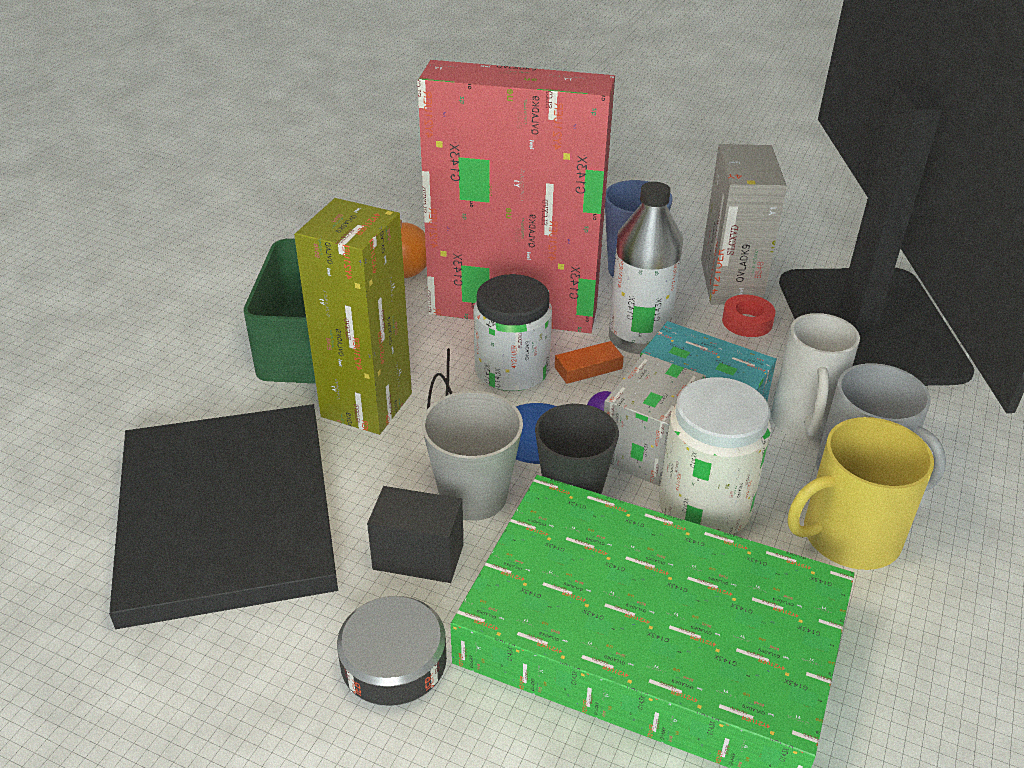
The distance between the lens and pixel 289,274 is 117.8 cm.
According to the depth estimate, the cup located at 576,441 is 95.9 cm from the camera.
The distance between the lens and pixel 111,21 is 189.0 cm.
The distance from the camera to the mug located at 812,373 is 97.6 cm.
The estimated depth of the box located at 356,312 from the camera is 93.3 cm.
